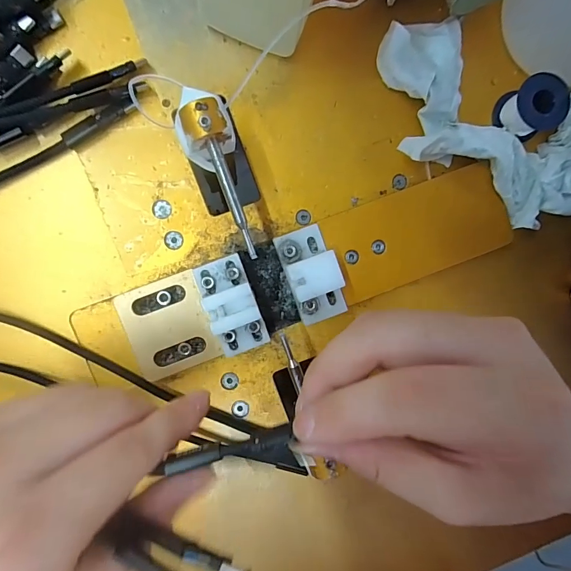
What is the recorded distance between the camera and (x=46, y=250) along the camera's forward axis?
0.202 meters

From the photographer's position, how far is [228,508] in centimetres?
22.2

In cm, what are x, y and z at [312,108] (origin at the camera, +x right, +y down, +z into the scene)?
(1.5, -9.9, 21.2)

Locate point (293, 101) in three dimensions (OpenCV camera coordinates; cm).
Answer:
(0.5, -10.3, 21.1)

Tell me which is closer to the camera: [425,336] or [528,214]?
[425,336]

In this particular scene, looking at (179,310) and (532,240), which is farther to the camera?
(532,240)

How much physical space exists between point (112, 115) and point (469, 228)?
20.4cm

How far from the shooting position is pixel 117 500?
0.116m

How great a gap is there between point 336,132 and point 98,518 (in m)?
0.204

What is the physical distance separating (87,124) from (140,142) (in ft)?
0.089

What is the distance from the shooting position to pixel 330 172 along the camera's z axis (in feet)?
0.709

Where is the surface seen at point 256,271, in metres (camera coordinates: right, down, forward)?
(-0.017, -0.008, 0.221)

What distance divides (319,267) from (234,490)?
141 mm

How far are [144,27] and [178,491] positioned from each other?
22.3cm

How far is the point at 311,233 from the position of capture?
20.4cm

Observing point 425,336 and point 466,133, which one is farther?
point 466,133

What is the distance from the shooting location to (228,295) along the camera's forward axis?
18.7cm

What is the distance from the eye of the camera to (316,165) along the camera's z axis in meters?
0.215

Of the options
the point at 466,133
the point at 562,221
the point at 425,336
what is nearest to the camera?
the point at 425,336

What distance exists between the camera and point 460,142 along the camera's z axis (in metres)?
0.200

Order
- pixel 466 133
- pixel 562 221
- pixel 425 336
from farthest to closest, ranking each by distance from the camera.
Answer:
pixel 562 221, pixel 466 133, pixel 425 336

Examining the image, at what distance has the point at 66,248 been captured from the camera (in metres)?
0.203

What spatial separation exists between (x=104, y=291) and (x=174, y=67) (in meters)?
0.127
